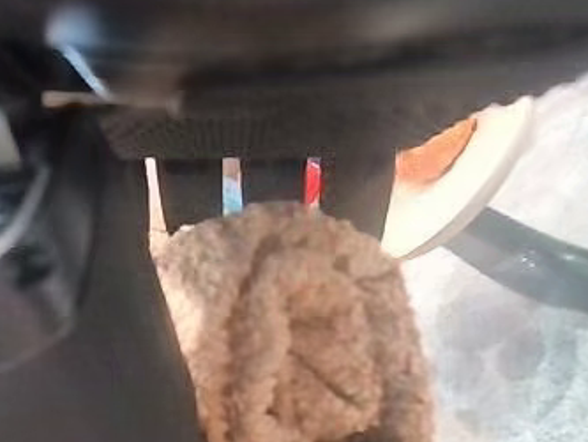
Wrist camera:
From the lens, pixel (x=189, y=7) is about 5.1 centimeters away.
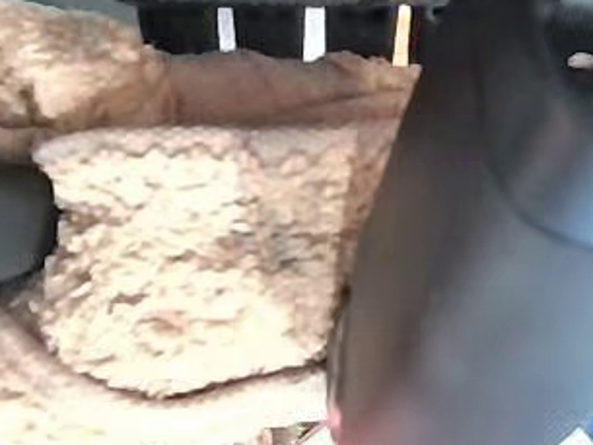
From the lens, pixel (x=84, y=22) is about 10.8 centimeters away.
